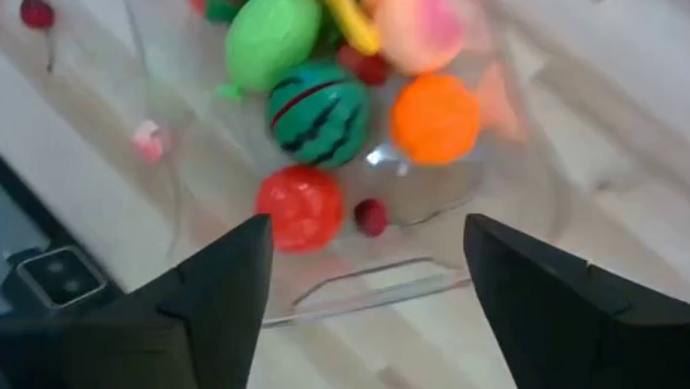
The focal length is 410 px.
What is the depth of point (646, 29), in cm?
23.4
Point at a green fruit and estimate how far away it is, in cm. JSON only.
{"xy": [271, 30], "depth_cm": 23.0}
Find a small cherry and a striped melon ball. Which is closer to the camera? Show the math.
Small cherry: pixel (371, 216), depth ≈ 24.8 cm
Striped melon ball: pixel (319, 111), depth ≈ 20.9 cm
Depths: 20.9 < 24.8
Closer: striped melon ball
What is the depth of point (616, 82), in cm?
23.8
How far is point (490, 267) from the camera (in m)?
0.093
